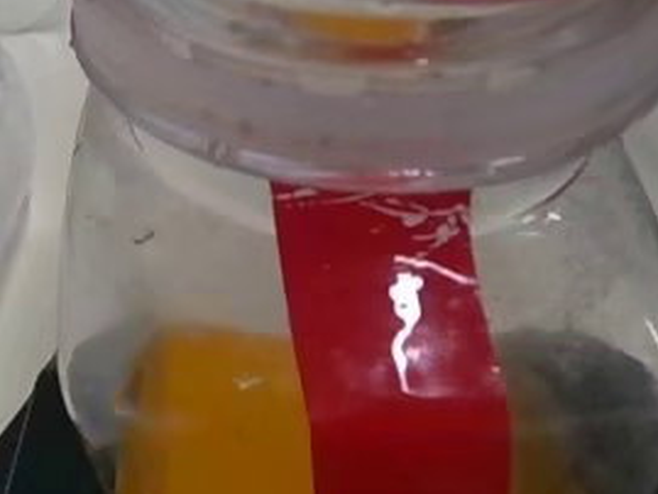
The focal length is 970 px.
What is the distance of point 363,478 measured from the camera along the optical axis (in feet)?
0.189

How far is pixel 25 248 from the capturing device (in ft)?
0.939

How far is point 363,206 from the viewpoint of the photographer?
59 mm

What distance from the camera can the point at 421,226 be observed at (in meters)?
0.059

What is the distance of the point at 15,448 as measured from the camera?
6.9 cm

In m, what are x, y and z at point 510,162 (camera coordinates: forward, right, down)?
(0.060, 0.011, -0.005)

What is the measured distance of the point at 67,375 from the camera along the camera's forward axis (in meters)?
0.071

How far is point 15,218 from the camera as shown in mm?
294

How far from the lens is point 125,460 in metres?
0.063

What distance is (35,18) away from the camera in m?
0.389

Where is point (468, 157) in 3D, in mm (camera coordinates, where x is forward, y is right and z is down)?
(59, 8, -5)
